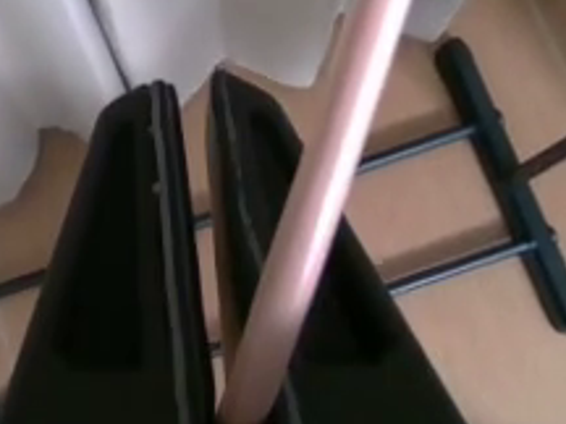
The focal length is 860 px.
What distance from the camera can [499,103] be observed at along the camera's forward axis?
1.221 metres

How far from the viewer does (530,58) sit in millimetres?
1235

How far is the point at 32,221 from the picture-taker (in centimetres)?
114.6

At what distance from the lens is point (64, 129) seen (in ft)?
3.781

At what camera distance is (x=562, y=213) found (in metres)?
1.203

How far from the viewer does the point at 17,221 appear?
1145 mm

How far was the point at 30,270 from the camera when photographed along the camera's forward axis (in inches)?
44.51

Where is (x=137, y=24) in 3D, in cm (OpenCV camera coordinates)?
(-13.9, -17.9, 80.2)

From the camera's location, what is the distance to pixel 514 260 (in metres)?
1.187

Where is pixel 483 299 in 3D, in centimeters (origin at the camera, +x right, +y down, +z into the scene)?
(24.9, 11.0, 117.6)

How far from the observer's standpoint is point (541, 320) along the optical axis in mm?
1177

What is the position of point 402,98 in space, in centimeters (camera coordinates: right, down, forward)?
(15.6, -15.7, 120.7)
